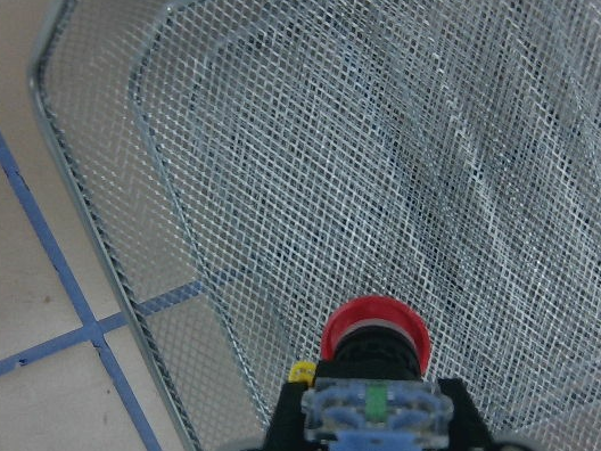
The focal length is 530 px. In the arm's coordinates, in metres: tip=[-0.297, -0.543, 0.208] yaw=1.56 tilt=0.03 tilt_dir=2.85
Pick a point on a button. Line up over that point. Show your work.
Button: at (373, 346)
Going straight down, the gripper lands at: (370, 411)
Offset right in the image ≈ 0.002 m
Offset up in the image ≈ 0.016 m
Image right, in the arm's axes = (cos(yaw), sin(yaw)) = (cos(1.56), sin(1.56)) = (0.011, 1.000)
Image up, in the arm's axes = (-sin(yaw), cos(yaw)) = (-1.000, 0.011)
Move = offset right × image right + offset up × image up = 0.002 × (0.011, 1.000) + 0.016 × (-1.000, 0.011) = (-0.016, 0.002) m
New position = tip + move = (-0.297, -0.543) + (-0.016, 0.002) = (-0.313, -0.541) m
Length of the move = √((-0.016)² + 0.002²) = 0.016 m
Lined up to begin with (within 0.02 m)? 0.016 < 0.02, so yes
